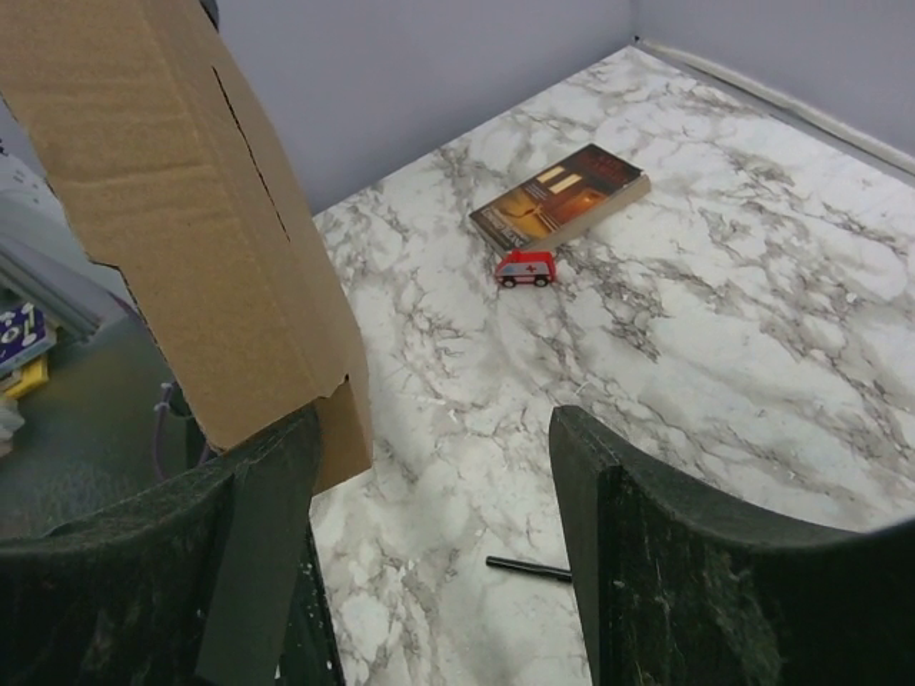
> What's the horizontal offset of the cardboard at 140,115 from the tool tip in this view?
Maybe 2.4 in left.
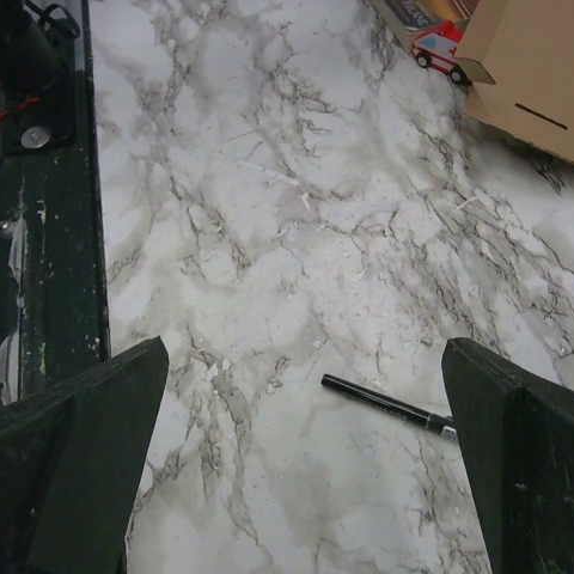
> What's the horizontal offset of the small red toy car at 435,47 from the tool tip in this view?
Maybe 4.5 in right.
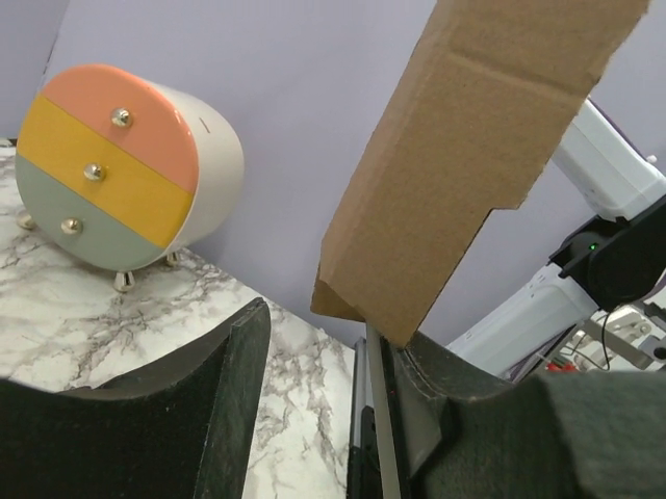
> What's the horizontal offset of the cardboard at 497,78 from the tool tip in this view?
Maybe 1.7 in right.
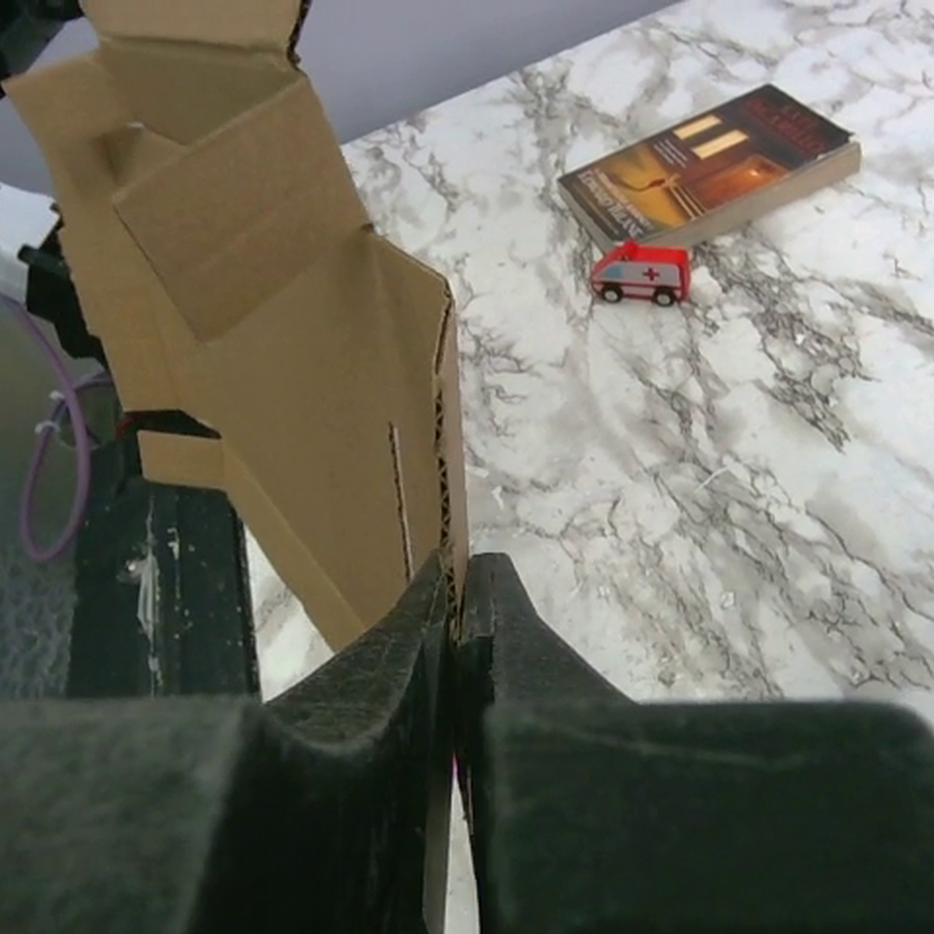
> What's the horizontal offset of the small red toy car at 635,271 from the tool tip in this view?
Maybe 4.2 in right.
